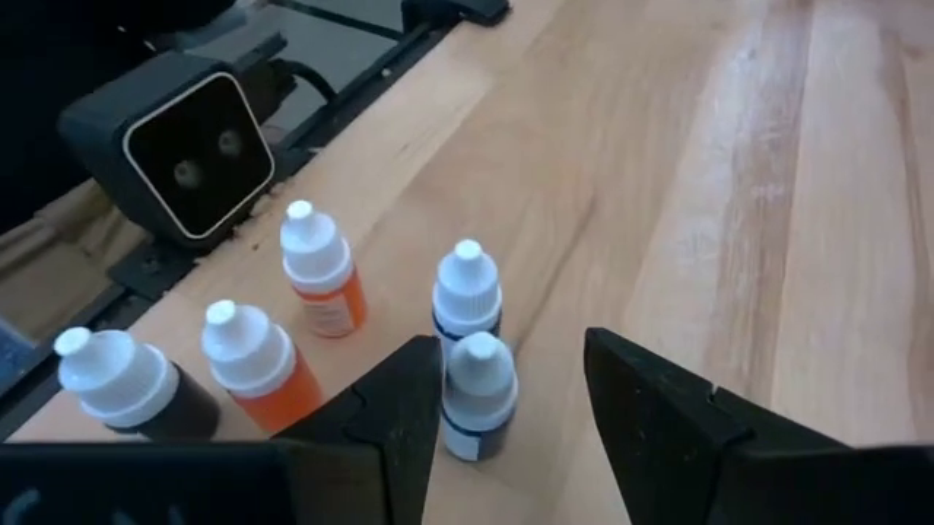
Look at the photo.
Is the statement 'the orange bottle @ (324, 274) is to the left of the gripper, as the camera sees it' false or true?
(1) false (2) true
2
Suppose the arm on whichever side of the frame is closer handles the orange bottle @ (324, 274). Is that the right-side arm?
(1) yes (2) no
2
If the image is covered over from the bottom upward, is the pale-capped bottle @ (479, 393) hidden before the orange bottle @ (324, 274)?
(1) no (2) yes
2
